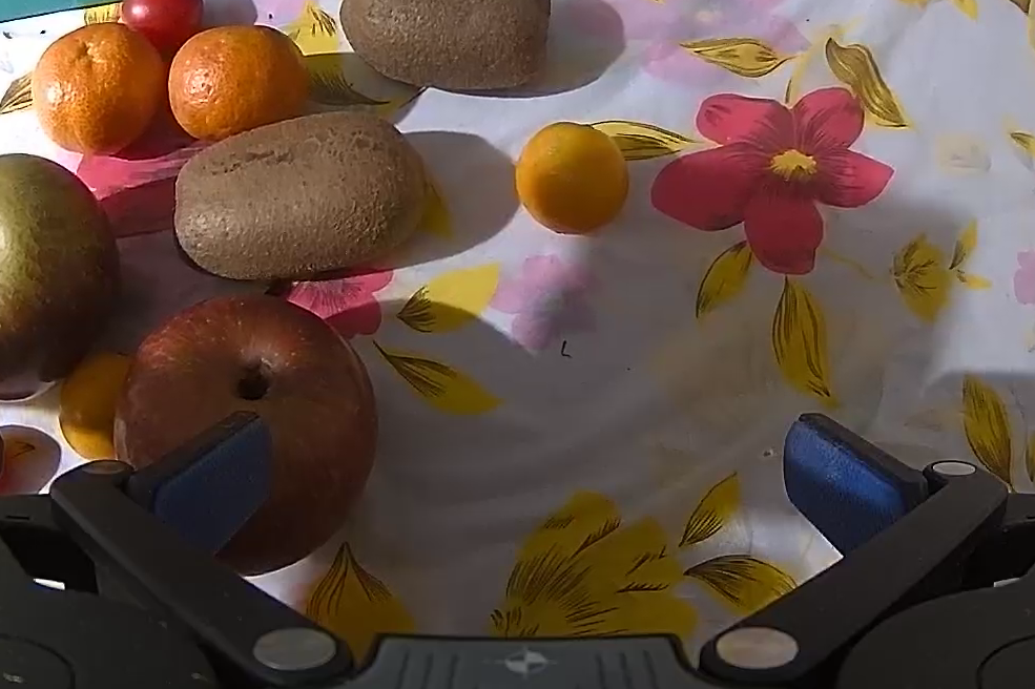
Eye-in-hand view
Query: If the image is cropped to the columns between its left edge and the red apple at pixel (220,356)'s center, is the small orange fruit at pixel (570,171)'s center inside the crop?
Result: no
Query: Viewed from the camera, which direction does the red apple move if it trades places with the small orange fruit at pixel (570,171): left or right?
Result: right
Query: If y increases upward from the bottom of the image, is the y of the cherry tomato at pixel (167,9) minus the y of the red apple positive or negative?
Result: positive
